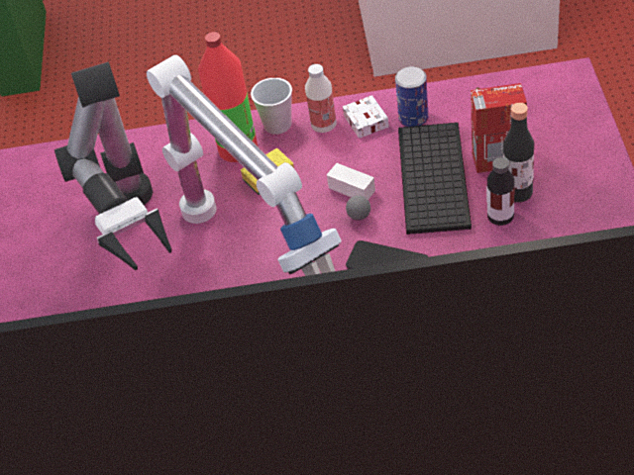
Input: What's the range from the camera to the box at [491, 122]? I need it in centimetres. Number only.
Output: 235
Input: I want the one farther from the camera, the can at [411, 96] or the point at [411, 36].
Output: point at [411, 36]
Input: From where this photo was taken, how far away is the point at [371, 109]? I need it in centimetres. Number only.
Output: 258
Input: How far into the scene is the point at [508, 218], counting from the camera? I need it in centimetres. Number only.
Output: 235
